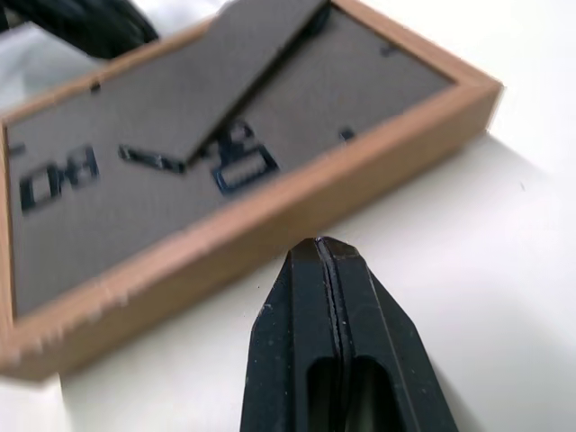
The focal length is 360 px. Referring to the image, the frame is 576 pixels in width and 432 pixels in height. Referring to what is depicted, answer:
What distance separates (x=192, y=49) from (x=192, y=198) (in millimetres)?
89

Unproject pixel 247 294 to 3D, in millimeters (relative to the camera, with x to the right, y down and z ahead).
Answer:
(-12, 25, 113)

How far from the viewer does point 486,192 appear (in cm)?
11.9

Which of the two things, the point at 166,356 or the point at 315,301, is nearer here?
the point at 315,301

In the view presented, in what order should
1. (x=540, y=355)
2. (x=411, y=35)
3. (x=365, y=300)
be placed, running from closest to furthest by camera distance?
(x=365, y=300) → (x=540, y=355) → (x=411, y=35)

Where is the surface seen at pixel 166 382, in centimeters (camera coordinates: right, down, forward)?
(-3.4, 4.9, 10.3)

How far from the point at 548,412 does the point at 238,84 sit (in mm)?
137

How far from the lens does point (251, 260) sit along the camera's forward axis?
0.11 metres

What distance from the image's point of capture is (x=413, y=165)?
11.8cm

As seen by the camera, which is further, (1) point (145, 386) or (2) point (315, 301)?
(1) point (145, 386)

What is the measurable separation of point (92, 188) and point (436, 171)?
0.401 feet

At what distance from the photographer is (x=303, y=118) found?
122 millimetres

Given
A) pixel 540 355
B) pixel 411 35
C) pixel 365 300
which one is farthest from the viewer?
pixel 411 35

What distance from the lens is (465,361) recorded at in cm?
9.3

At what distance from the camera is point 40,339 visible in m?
0.09

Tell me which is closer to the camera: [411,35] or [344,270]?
[344,270]

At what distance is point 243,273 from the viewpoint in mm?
115

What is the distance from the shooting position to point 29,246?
0.367ft

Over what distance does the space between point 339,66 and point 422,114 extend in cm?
4.2

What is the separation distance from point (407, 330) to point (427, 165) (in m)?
0.08

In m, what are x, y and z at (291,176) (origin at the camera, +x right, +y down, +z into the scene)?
(0.002, -0.012, 0.106)

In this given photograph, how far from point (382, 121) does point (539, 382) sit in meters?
0.08

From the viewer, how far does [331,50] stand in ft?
0.46
